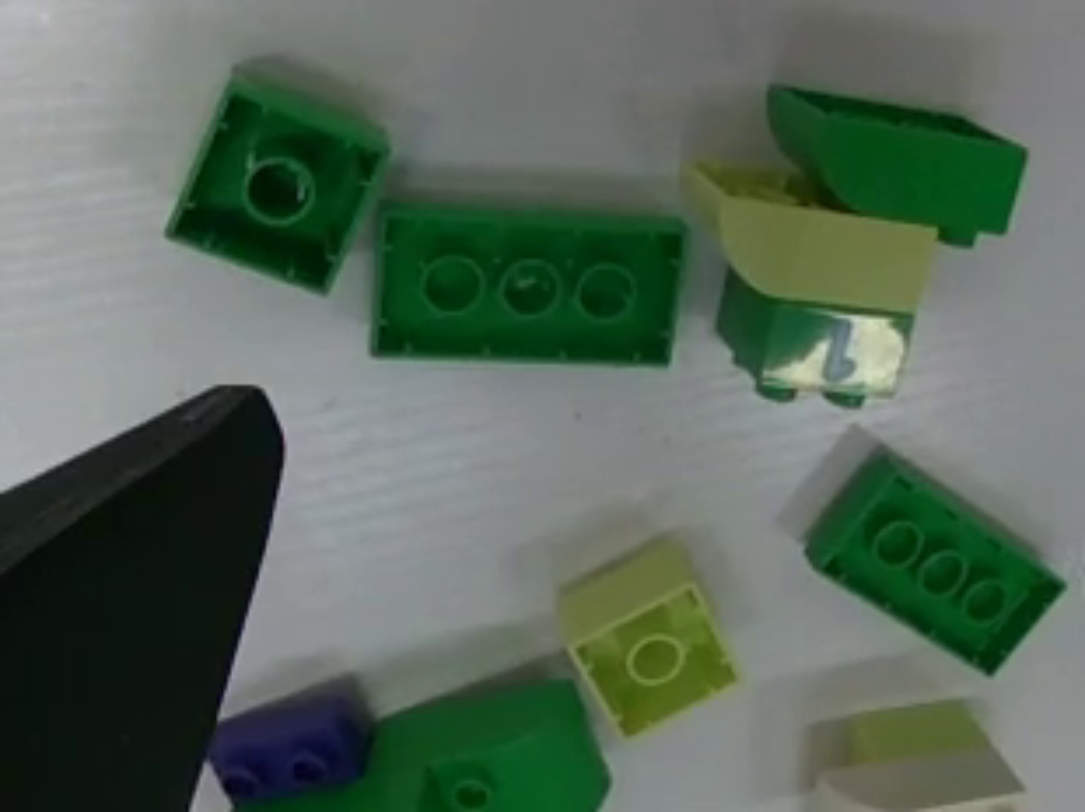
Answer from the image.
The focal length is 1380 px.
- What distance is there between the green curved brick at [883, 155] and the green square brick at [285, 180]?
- 11.6 centimetres
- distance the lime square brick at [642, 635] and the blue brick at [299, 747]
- 7.8 centimetres
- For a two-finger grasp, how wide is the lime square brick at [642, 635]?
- 3.2 centimetres
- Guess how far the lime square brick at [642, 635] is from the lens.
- 30.8 centimetres
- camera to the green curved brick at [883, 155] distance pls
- 27.3 centimetres
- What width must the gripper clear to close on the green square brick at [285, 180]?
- 3.2 centimetres
